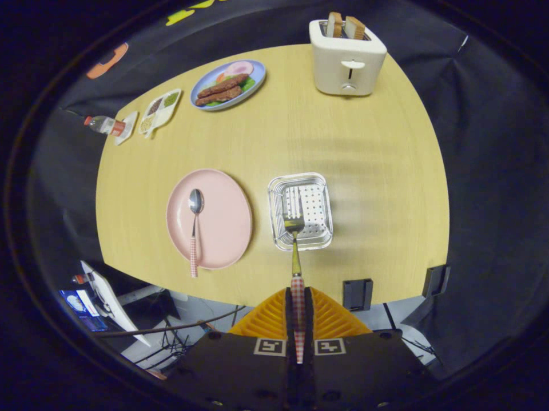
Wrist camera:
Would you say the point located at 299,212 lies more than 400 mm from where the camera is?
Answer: no
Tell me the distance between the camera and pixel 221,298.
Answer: approx. 345 mm
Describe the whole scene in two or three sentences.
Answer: A gripper with orange fingers holds a fork with a checkered handle over a silver container on a light wooden table. A pink plate with a spoon sits to the left, and a white toaster with bread, a plate of food and a bottle are farther back. Dark fabric surrounds the table.
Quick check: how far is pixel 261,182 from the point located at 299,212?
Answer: approx. 95 mm
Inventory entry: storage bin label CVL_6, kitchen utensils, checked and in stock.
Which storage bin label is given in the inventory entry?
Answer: CVL_6
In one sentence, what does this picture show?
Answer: It shows a wide-angle view of a gripper holding a fork above a table set with dishes, food and a toaster.
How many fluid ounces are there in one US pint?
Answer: There are 16 US fluid ounces in one US pint.
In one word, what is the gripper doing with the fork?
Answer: Holding
